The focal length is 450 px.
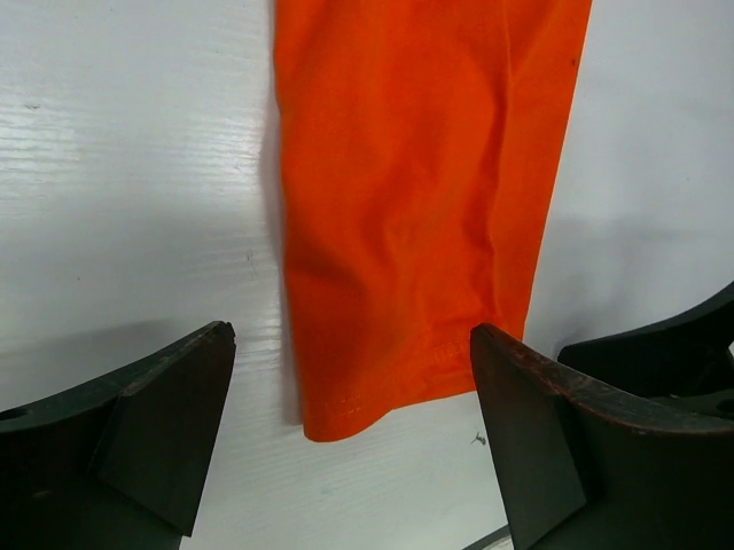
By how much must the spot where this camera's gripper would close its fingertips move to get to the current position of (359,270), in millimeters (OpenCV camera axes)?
(1, -21, 39)

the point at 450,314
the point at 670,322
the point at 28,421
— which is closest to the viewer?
the point at 28,421

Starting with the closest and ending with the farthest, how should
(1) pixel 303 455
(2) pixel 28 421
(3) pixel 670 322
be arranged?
(2) pixel 28 421
(1) pixel 303 455
(3) pixel 670 322

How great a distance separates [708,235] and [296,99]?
16.54 inches

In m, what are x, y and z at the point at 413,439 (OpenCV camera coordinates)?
(0.023, 0.085, 0.241)

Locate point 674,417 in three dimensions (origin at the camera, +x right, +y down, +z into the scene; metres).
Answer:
(0.047, 0.021, 0.069)

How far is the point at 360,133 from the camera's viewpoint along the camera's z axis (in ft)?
0.614

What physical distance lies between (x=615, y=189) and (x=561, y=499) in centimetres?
29.3

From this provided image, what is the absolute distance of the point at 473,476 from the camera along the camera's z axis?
0.893 feet

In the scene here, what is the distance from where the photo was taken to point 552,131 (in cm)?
25.6

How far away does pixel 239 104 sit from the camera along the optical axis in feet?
0.553

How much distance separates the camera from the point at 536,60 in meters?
0.244

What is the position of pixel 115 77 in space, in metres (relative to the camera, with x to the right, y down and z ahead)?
(-0.084, -0.067, 0.146)

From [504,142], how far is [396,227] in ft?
0.274

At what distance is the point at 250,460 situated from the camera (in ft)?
0.623

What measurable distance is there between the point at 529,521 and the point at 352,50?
0.176 meters

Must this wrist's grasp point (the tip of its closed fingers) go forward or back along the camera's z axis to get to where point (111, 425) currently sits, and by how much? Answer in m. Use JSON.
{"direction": "back", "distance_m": 0.069}

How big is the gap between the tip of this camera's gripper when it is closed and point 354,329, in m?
0.042

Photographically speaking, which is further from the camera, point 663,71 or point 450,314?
point 663,71

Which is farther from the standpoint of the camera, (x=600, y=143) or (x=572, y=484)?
(x=600, y=143)

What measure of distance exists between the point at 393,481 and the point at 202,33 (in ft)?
0.728

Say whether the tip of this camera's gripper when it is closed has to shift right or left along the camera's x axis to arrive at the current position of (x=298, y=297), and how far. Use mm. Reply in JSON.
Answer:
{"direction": "left", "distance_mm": 24}

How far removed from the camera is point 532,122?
0.247 meters

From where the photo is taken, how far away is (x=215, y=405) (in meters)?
0.133

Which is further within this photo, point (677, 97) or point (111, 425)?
point (677, 97)

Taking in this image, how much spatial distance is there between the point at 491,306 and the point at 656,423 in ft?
0.604

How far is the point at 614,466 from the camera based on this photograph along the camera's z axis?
63mm
